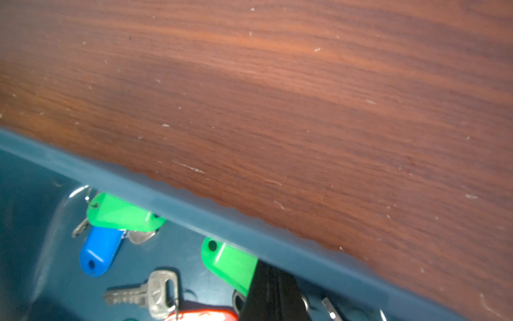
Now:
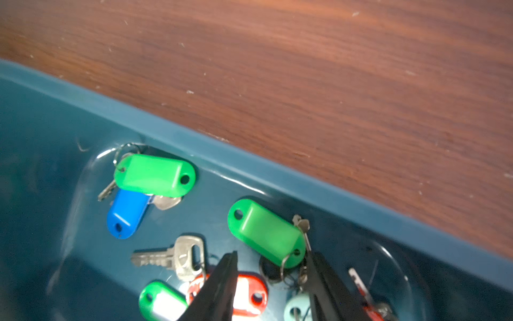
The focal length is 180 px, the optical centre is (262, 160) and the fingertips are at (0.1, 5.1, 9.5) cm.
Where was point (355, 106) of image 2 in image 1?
[321, 134]
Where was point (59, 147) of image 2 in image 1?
[34, 188]
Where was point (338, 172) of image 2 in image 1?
[308, 199]
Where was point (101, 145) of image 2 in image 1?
[75, 182]
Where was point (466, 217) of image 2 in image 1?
[433, 240]
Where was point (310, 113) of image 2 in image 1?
[280, 142]
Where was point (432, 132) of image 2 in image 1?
[395, 156]
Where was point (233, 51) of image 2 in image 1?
[206, 86]
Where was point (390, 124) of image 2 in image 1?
[355, 150]
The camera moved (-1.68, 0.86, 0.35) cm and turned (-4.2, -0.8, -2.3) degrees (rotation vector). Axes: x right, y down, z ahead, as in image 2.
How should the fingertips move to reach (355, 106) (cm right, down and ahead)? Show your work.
Match in image 1: (321, 134)
Lens distortion: small
Corrected for the turn = (321, 134) rotated by (4.2, 0.8, 2.3) degrees = (326, 123)
Shift in x = 326 - 355 = -29 px
Pixels from centre = 326 - 262 = 64 px
Depth = (focal length * move right - pixels from centre * move ahead) / shift = (180 * (-1.68) - 64 * 0.35) / (-29) = (-302.4 - 22.4) / (-29) = -324.8 / (-29) = 11.2 cm
Right of the camera ≈ 5.7 cm
Down from the camera ≈ -3.2 cm
From the fingertips = (right, down, depth) - fingertips = (5.7, -3.2, 11.2) - (0.1, 5.1, 9.5) = (5.6, -8.3, 1.7) cm
Would closing now pinch that exact spot? no
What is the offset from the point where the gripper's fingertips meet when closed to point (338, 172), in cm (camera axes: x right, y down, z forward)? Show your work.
Match in image 1: (308, 199)
Lens distortion: small
Corrected for the turn = (308, 199) rotated by (4.2, 0.8, 2.3) degrees = (309, 187)
Shift in x = 309 - 338 = -29 px
Pixels from centre = 309 - 262 = 47 px
Depth = (focal length * move right - pixels from centre * move ahead) / shift = (180 * (-1.68) - 47 * 0.35) / (-29) = (-302.4 - 16.45) / (-29) = -318.85 / (-29) = 11.0 cm
Right of the camera = (x - centre x) * depth / focal length = (338 - 262) * 11.0 / 180 = 4.6 cm
Down from the camera = (y - centre y) * depth / focal length = (172 - 160) * 11.0 / 180 = 0.7 cm
From the fingertips = (right, down, depth) - fingertips = (4.6, 0.7, 11.0) - (0.1, 5.1, 9.5) = (4.5, -4.4, 1.5) cm
Would closing now pinch that exact spot? no
